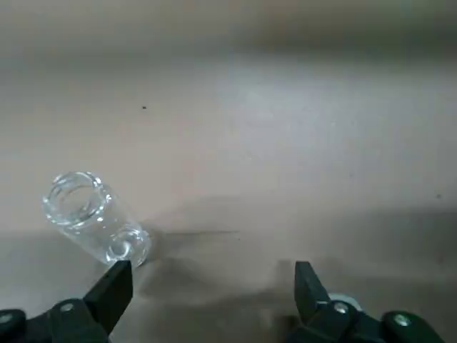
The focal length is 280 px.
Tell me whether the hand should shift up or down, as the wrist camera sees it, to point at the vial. up
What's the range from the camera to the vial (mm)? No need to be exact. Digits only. 135
